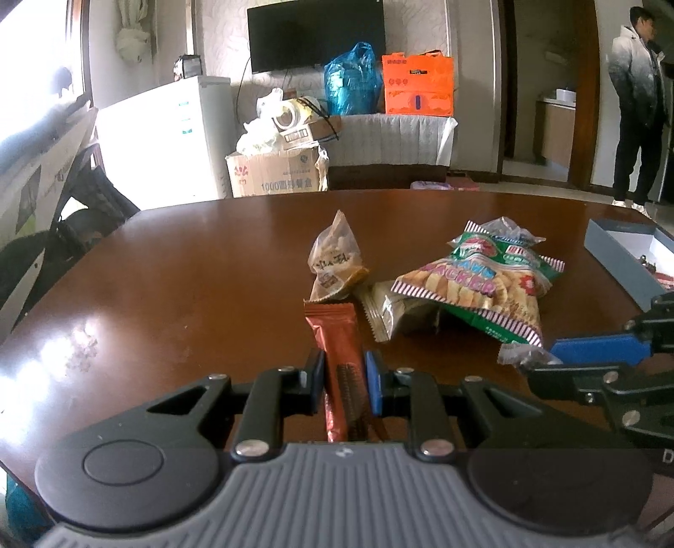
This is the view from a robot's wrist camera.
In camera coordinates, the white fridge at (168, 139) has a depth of 158 cm.
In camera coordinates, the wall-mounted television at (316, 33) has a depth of 167 cm.
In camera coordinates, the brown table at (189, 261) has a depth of 38 cm.
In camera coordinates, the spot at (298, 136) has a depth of 146 cm.
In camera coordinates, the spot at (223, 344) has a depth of 25 cm.
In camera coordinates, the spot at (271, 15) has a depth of 159 cm.
